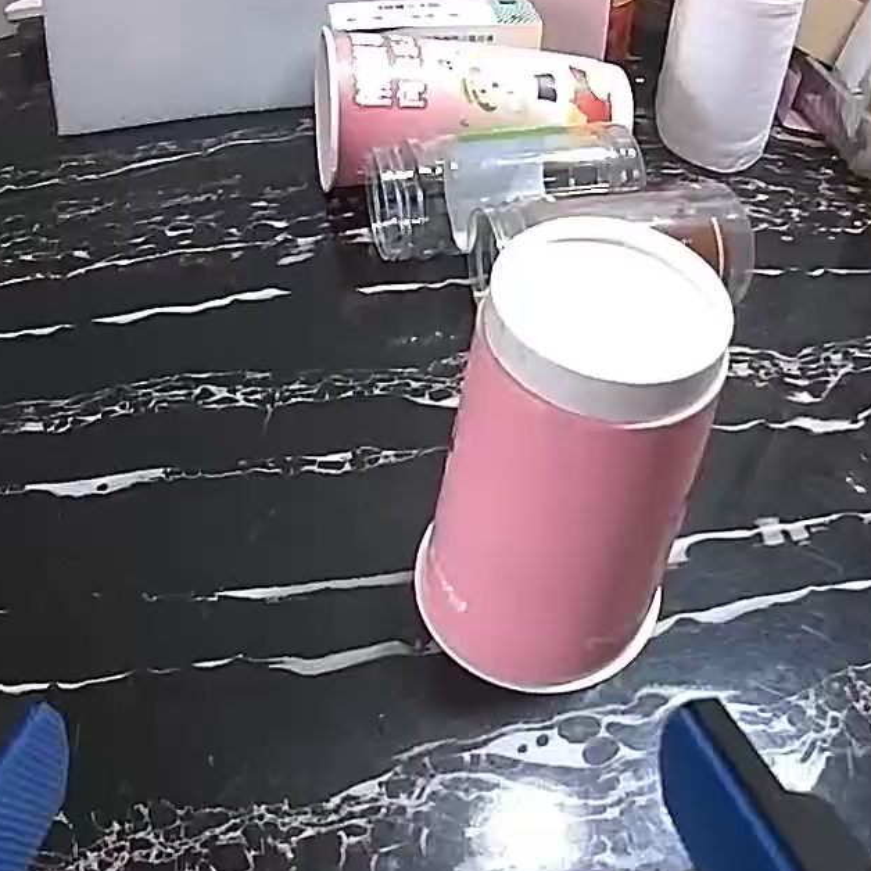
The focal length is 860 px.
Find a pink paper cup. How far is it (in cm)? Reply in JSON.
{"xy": [599, 343], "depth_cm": 18.6}
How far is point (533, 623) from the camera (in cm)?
24.9
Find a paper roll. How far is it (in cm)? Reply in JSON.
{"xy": [738, 4], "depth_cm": 38.5}
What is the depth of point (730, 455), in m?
0.337
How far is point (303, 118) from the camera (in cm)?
50.7
